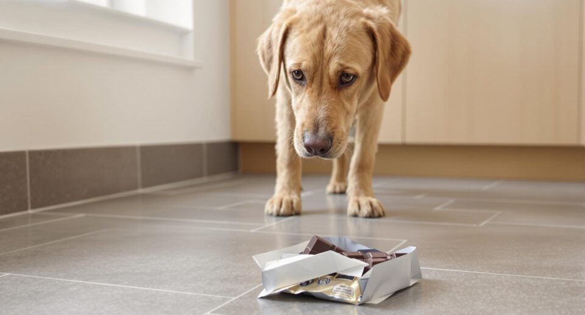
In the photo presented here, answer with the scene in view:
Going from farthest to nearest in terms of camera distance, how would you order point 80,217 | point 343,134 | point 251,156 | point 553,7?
point 251,156
point 553,7
point 80,217
point 343,134

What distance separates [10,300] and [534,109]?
10.4ft

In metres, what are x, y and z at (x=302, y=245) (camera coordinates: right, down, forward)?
(0.02, 0.21, 1.49)

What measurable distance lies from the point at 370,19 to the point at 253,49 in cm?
199

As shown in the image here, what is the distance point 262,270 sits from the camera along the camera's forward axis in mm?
1285

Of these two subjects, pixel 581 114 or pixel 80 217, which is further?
pixel 581 114

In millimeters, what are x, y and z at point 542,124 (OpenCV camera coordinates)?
(1472, -194, 3680)

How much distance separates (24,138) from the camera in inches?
100

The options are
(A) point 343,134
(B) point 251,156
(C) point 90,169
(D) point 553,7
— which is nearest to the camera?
(A) point 343,134

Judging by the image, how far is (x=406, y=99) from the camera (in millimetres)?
3912

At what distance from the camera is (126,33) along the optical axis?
10.7ft

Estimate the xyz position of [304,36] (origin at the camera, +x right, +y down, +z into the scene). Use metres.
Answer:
(0.04, -0.42, 2.16)

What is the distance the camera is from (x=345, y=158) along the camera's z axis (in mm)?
3213

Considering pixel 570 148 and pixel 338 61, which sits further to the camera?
pixel 570 148

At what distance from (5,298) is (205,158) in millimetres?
2713

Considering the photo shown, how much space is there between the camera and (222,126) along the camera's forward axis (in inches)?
167

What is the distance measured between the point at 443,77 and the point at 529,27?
0.56m

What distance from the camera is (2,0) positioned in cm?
244

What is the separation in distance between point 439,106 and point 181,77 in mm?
1587

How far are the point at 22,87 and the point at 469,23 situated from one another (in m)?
2.53

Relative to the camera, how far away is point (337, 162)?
319cm

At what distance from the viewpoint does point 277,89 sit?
2631 mm

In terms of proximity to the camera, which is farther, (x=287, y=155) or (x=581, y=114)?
(x=581, y=114)
